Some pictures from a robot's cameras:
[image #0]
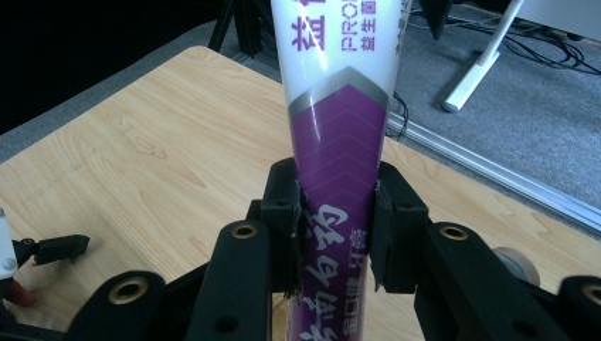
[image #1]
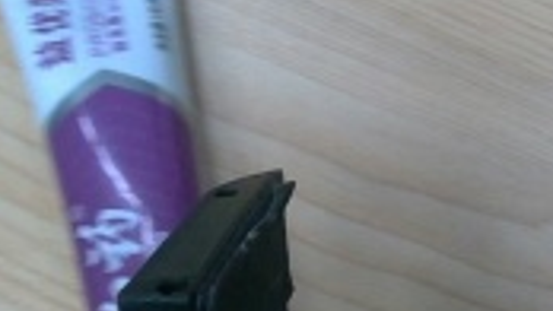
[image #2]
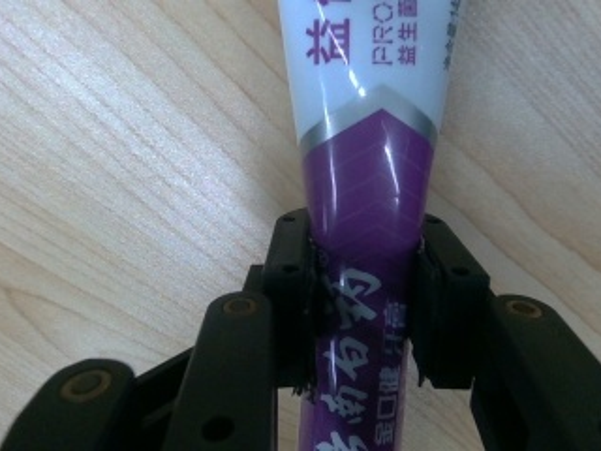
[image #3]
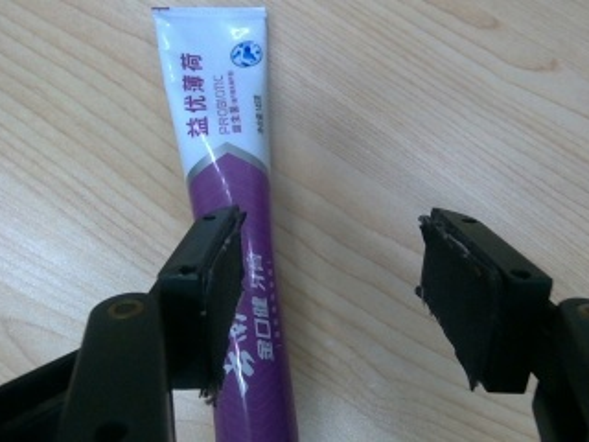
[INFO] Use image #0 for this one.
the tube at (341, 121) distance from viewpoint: 7.9 centimeters
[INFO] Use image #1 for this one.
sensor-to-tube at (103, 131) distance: 15.9 centimeters
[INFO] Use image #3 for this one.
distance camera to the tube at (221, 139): 14.8 centimeters
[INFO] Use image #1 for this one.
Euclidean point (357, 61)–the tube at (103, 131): 6.7 centimeters
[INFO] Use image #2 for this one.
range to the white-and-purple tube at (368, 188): 7.4 centimeters
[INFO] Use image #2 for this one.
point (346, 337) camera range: 8.3 centimeters
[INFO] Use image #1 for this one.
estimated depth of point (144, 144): 15.8 centimeters
